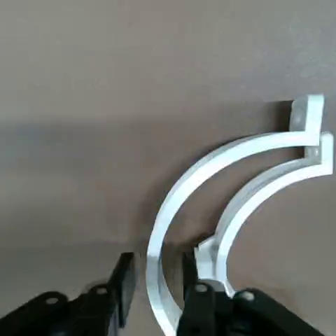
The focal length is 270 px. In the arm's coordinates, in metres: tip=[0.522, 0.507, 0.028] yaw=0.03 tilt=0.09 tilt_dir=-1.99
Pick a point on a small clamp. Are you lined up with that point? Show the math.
Small clamp: at (257, 188)
Where the gripper would land: (159, 264)
Error right in the picture ≈ 0.055 m
Error up in the picture ≈ 0.043 m
Picture right, in the arm's axes = (cos(yaw), sin(yaw)) = (cos(0.03), sin(0.03)) = (1.000, 0.030)
Picture up, in the arm's axes = (-sin(yaw), cos(yaw)) = (-0.030, 1.000)
Move = error right · picture right + error up · picture up = 0.055 · (1.000, 0.030) + 0.043 · (-0.030, 1.000) = (0.054, 0.045) m
Target = tip + move = (0.522, 0.507) + (0.054, 0.045) = (0.576, 0.552) m
Distance to move = √(0.054² + 0.045²) = 0.070 m
Lined up (within 0.02 m)? 0.070 ≥ 0.02, so no
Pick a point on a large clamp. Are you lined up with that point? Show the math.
Large clamp: at (174, 202)
Where the gripper would land: (159, 264)
Error right in the picture ≈ 0.009 m
Error up in the picture ≈ 0.038 m
Picture right, in the arm's axes = (cos(yaw), sin(yaw)) = (cos(0.03), sin(0.03)) = (1.000, 0.030)
Picture up, in the arm's axes = (-sin(yaw), cos(yaw)) = (-0.030, 1.000)
Move = error right · picture right + error up · picture up = 0.009 · (1.000, 0.030) + 0.038 · (-0.030, 1.000) = (0.008, 0.038) m
Target = tip + move = (0.522, 0.507) + (0.008, 0.038) = (0.530, 0.545) m
Distance to move = √(0.008² + 0.038²) = 0.039 m
Lined up (within 0.02 m)? 0.039 ≥ 0.02, so no
